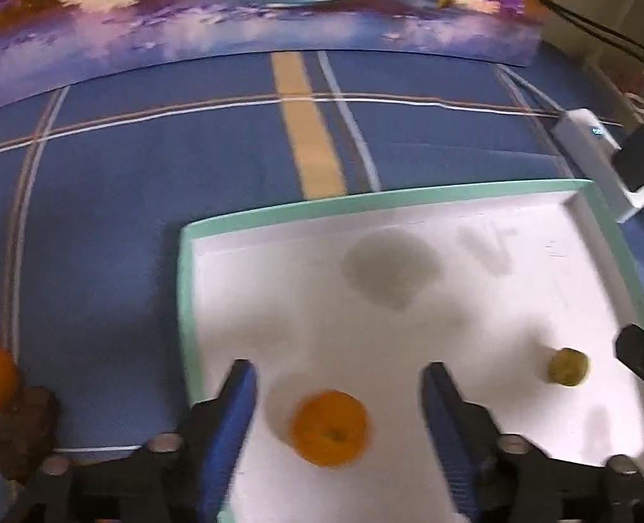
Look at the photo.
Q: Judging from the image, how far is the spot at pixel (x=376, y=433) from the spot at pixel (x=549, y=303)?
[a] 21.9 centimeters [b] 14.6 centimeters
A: [b] 14.6 centimeters
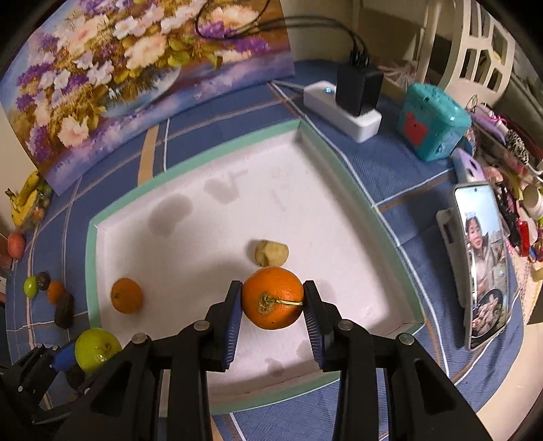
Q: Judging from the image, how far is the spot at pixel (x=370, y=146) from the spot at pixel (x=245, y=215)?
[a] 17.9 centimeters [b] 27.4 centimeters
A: [a] 17.9 centimeters
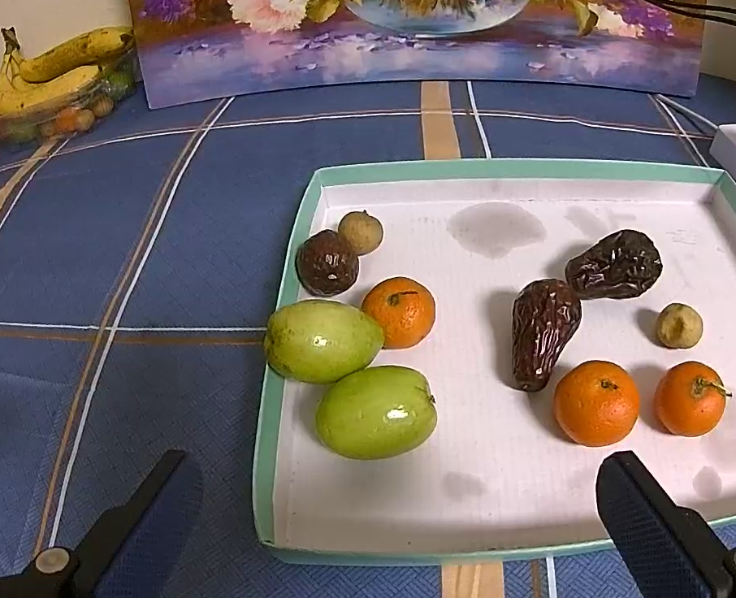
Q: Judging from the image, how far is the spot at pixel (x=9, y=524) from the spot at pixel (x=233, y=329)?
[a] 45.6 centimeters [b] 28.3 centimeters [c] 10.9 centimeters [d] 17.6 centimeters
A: [d] 17.6 centimeters
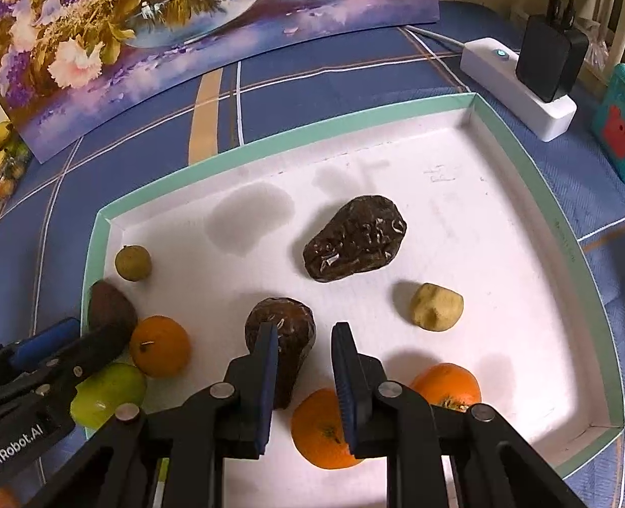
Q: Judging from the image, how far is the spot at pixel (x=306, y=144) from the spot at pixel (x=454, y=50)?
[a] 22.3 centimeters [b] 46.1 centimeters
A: [a] 22.3 centimeters
